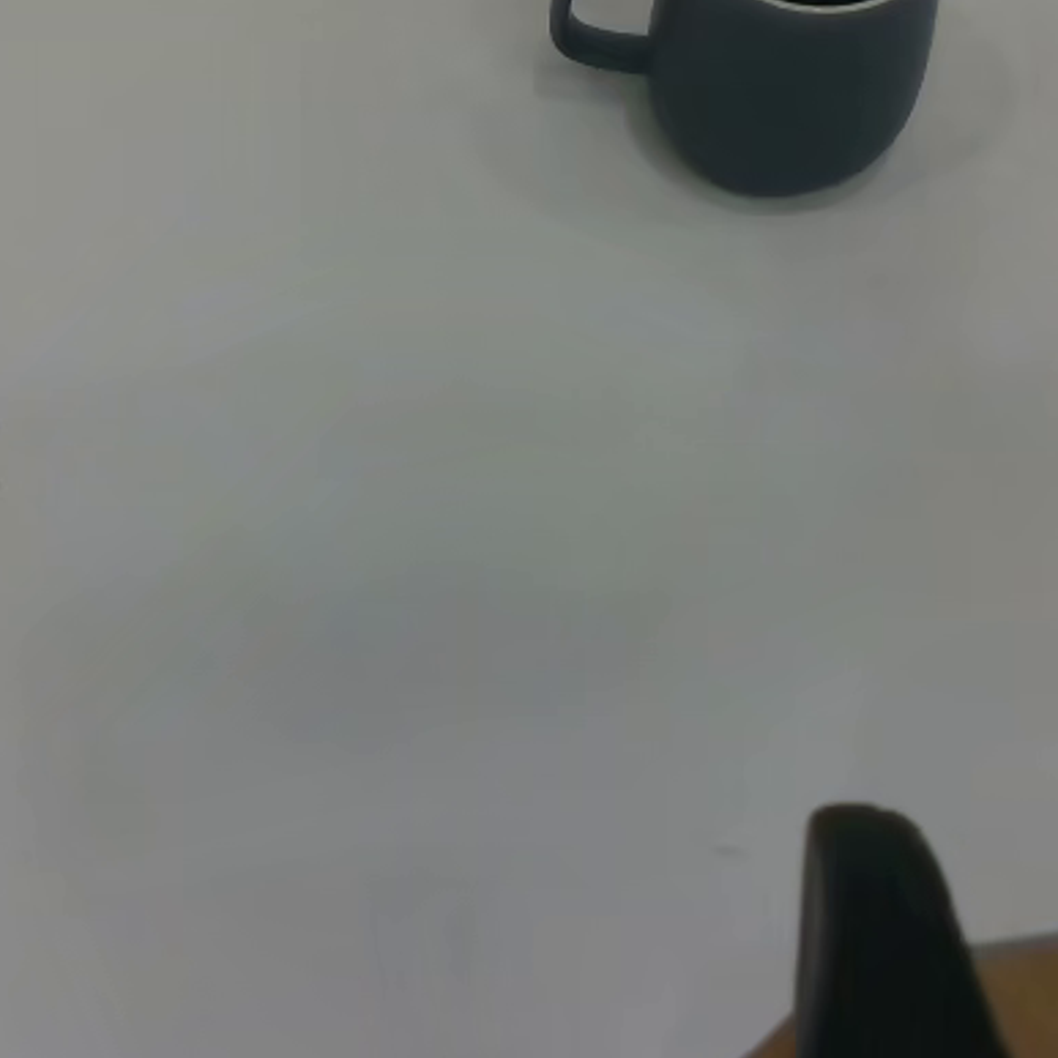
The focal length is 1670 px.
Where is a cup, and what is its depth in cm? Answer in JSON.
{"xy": [796, 72], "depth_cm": 52.0}
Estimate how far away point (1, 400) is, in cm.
54.0
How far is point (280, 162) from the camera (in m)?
0.585
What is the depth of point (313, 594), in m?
0.512
